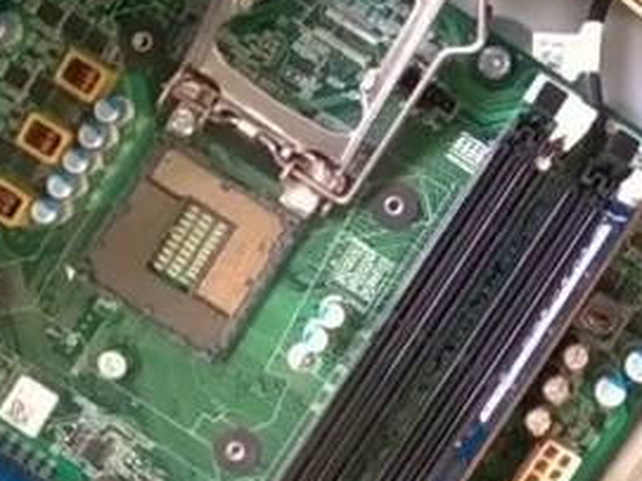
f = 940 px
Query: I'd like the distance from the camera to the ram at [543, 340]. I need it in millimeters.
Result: Maybe 206 mm.
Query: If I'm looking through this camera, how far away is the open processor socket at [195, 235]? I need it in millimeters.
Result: It's about 242 mm away.
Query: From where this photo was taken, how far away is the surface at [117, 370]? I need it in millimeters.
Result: 245 mm or so.
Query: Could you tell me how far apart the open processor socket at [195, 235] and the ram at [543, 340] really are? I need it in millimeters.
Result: Approximately 92 mm.
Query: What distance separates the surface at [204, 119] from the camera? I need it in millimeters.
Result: Around 234 mm.
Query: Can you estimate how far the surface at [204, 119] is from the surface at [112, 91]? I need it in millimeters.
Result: Roughly 26 mm.
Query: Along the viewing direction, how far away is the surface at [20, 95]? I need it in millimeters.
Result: Its depth is about 244 mm.
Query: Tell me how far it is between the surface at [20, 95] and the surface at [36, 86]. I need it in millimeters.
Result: Looks like 5 mm.
